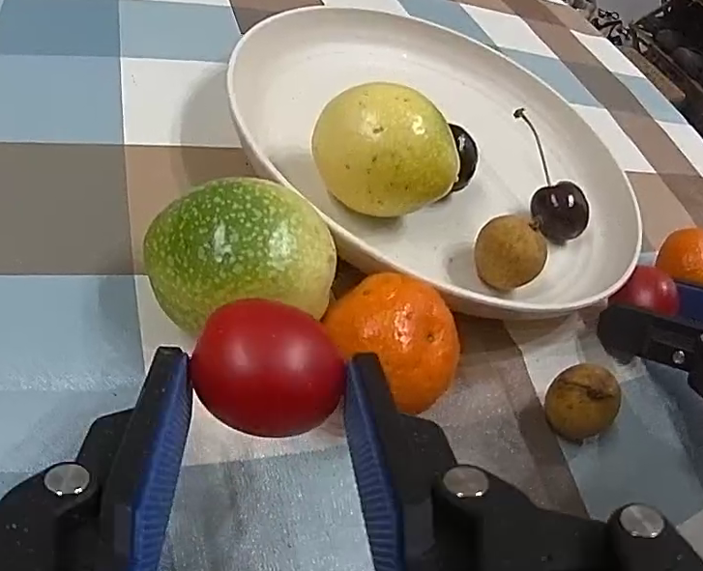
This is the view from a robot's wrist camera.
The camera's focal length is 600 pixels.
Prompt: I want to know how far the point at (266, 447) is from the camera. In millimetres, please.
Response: Roughly 161 millimetres from the viewpoint.

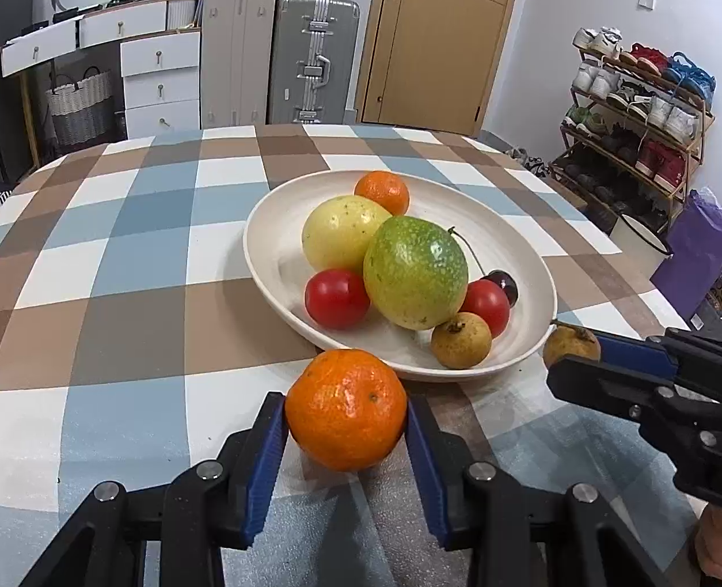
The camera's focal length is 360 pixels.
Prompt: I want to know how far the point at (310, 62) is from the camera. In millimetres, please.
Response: Roughly 1255 millimetres from the viewpoint.

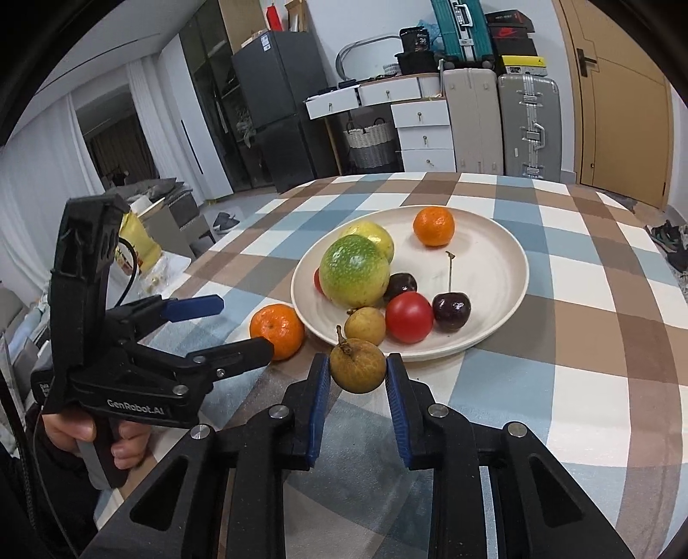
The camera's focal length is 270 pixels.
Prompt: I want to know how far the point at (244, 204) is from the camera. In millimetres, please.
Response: Roughly 2467 millimetres from the viewpoint.

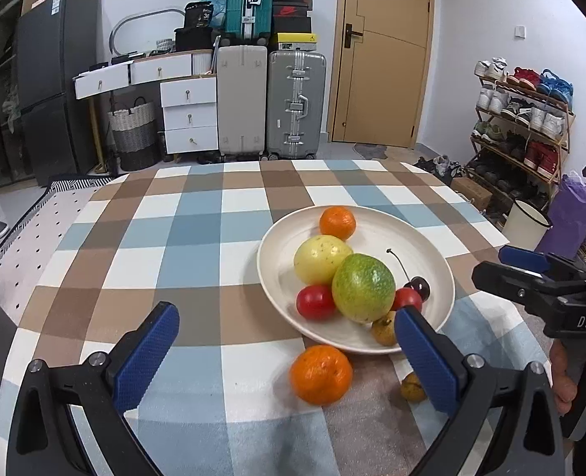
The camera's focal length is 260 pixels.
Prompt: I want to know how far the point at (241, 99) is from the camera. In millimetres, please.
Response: Roughly 1352 millimetres from the viewpoint.

